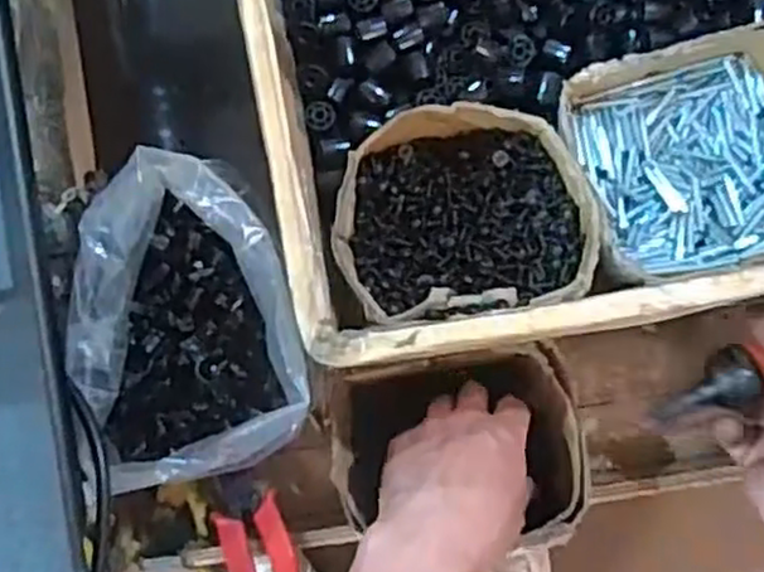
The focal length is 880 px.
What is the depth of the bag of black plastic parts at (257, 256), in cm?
50.4
